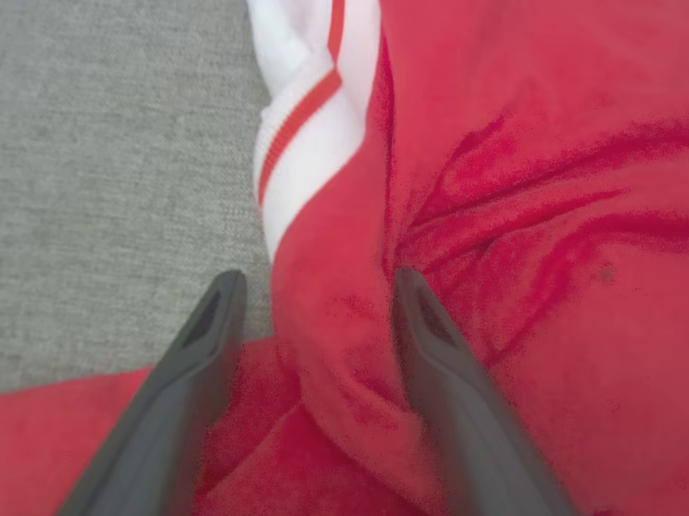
<question>Determine whether the point at (144, 72) is positioned at a distance of less than 0.09m from the camera. Write 1 for yes and 0 for no.</question>
<answer>0</answer>
<question>Between the point at (144, 72) and the point at (190, 276), how far is it (m)?</question>
<answer>0.063</answer>
<question>Give me the direct distance from the point at (239, 163) to the point at (296, 180). Measure in m.</question>
<answer>0.032</answer>
